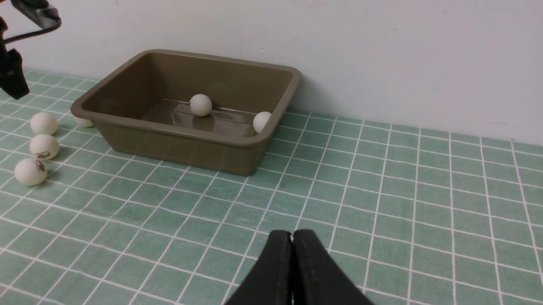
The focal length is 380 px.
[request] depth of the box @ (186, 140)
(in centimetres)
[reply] Roughly 54.7 centimetres
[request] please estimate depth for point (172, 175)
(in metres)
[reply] Roughly 0.590 metres
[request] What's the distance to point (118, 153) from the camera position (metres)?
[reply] Roughly 0.635 metres
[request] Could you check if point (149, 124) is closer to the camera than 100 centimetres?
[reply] Yes
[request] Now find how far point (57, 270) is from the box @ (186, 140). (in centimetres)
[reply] Roughly 22.5 centimetres
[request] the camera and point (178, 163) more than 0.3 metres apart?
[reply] Yes
